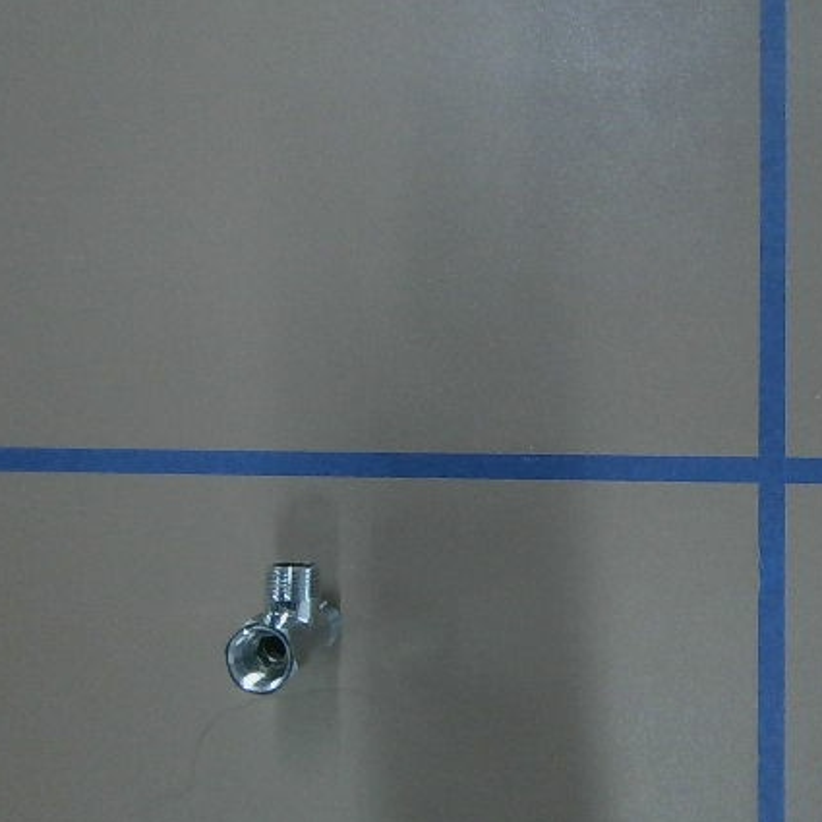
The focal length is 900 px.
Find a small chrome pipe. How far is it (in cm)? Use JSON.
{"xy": [300, 623], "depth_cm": 32.6}
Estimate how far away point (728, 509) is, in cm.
35.0
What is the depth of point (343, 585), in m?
0.362
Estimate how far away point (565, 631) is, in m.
0.353
